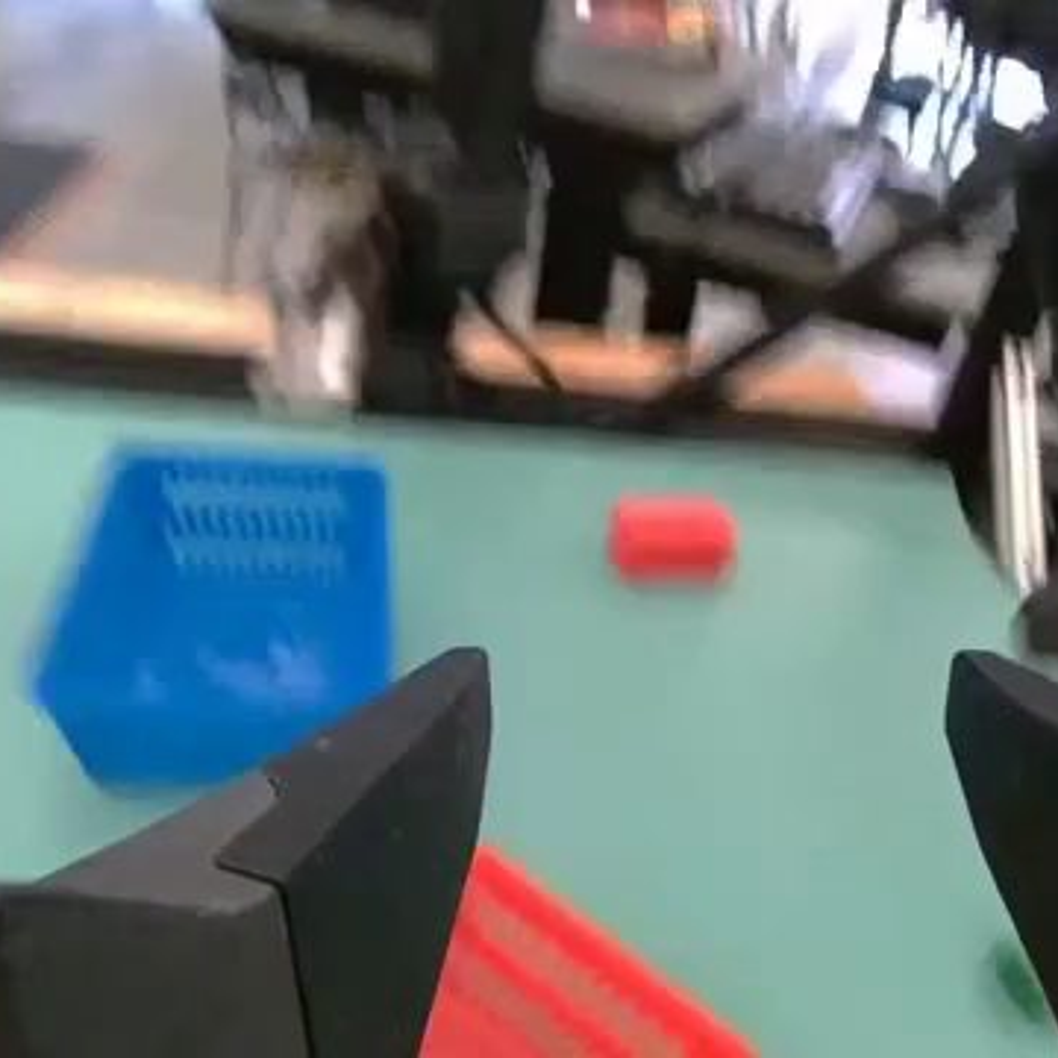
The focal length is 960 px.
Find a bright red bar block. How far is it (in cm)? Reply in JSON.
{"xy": [668, 530], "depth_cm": 48.4}
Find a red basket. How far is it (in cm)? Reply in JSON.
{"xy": [551, 994], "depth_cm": 27.4}
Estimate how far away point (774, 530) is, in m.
0.549
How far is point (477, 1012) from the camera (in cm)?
29.1
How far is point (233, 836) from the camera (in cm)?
6.5
